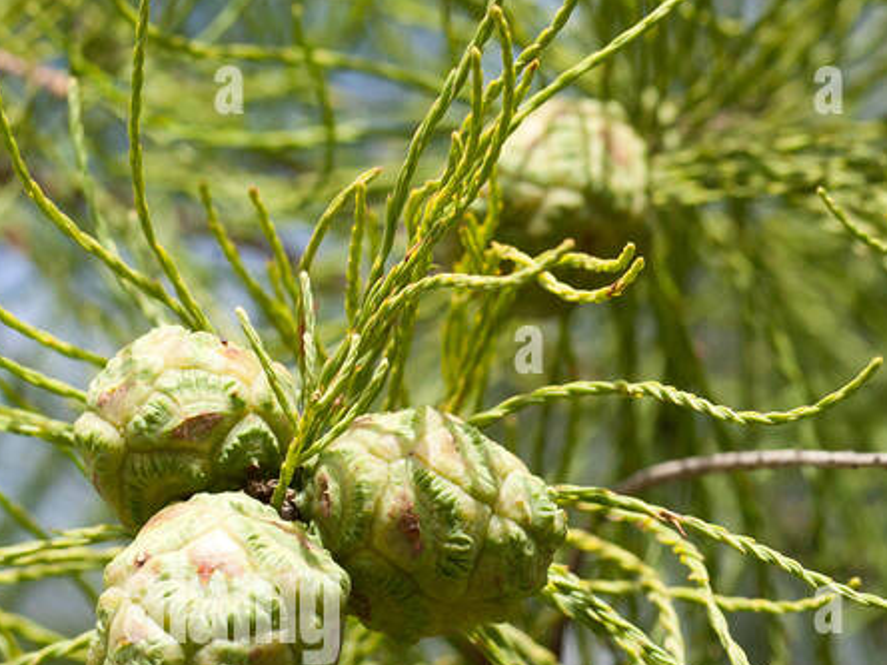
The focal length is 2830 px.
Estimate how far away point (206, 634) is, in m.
0.240
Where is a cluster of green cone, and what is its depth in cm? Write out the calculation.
Location: (276, 556)
Endpoints: (104, 578), (552, 500)
Size in the image = √((552 − 104)² + (578 − 500)²) = 455 px
Physical size ≈ 4.0 cm
Depth = focal length × physical size ÷ size in the image = 2830 × 4.0 ÷ 455 = 24.9 cm
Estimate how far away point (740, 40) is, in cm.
32.5
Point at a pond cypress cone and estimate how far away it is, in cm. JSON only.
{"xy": [214, 634], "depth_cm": 24.0}
